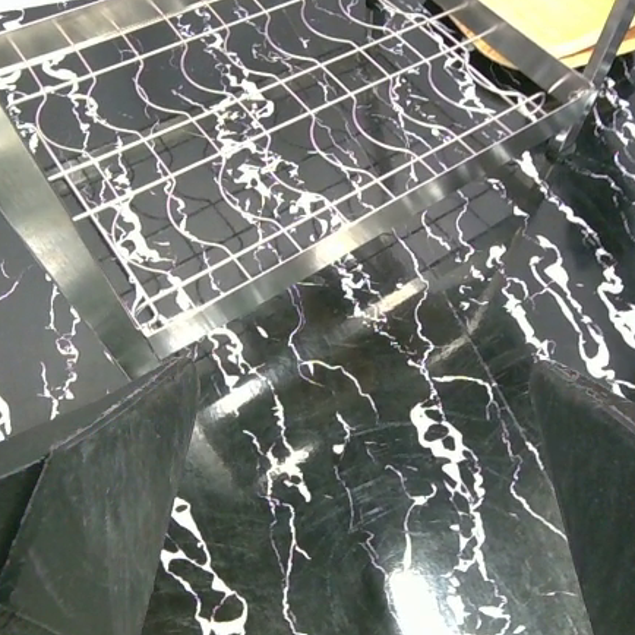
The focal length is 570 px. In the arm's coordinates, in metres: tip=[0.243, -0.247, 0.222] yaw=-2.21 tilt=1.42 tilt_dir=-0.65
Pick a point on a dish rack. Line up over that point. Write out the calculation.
Dish rack: at (192, 139)
Where the gripper would land: (338, 530)
Offset right in the picture ≈ -0.135 m
Offset up in the picture ≈ 0.300 m
Picture right, in the arm's axes = (cos(yaw), sin(yaw)) = (cos(-2.21), sin(-2.21)) = (-0.597, -0.803)
Picture up, in the arm's axes = (-sin(yaw), cos(yaw)) = (0.803, -0.597)
Move = offset right × picture right + offset up × picture up = -0.135 × (-0.597, -0.803) + 0.300 × (0.803, -0.597) = (0.321, -0.071) m
New position = tip + move = (0.243, -0.247) + (0.321, -0.071) = (0.564, -0.318) m
Distance to move = √(0.321² + (-0.071)²) = 0.329 m
Lined up before moving (within 0.02 m)? 0.329 ≥ 0.02, so no
